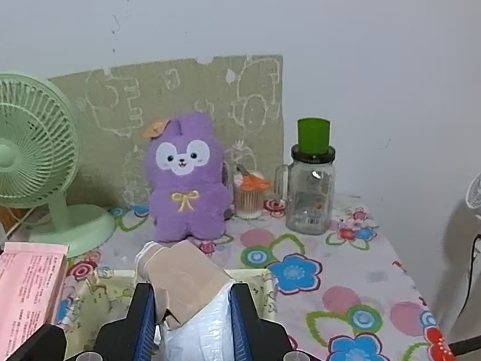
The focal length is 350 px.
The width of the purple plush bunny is twelve centimetres.
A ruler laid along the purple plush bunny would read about twenty-two centimetres.
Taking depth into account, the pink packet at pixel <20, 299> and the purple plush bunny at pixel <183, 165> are forty-five centimetres apart.
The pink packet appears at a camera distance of thirteen centimetres.
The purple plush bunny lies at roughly fifty-seven centimetres from the camera.
